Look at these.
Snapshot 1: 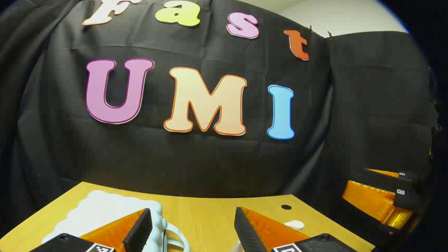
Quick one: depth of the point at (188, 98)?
Approximately 64.8 centimetres.
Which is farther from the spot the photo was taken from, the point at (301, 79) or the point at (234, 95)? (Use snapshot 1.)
It would be the point at (301, 79).
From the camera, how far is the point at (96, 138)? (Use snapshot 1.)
It's about 55.0 centimetres away.
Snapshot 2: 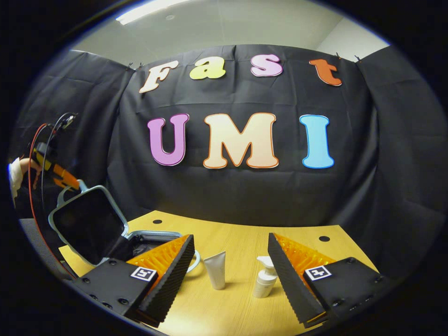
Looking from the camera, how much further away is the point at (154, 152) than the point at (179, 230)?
Depth difference is 15.8 centimetres.
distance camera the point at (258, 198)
About 69.6 centimetres from the camera.
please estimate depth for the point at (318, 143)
61.7 centimetres or so.
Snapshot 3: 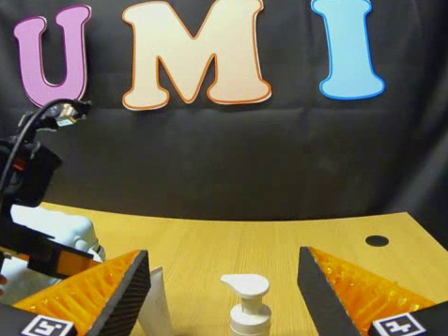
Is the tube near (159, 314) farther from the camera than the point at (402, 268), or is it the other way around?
The point at (402, 268) is more distant.
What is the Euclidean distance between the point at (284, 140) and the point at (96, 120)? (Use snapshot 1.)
About 85.5 centimetres, straight-line.
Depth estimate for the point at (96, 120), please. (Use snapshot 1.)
I'd estimate 54.4 centimetres.
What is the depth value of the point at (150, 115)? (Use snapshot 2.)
Approximately 83.0 centimetres.
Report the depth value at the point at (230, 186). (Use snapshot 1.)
Close to 71.5 centimetres.
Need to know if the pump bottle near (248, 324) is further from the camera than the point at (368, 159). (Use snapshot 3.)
Nope
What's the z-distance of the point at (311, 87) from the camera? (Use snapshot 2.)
62.5 centimetres, roughly.
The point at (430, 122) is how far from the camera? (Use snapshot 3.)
Looks like 65.9 centimetres.
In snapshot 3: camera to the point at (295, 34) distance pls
64.7 centimetres or so.
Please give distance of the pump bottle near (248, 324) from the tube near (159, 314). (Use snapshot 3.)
About 11.2 centimetres, straight-line.
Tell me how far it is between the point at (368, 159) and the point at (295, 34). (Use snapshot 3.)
Just about 40.4 centimetres.
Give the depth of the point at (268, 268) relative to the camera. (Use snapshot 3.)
The camera is 57.8 centimetres from the point at (268, 268).
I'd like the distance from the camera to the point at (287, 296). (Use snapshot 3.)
Roughly 49.1 centimetres from the viewpoint.
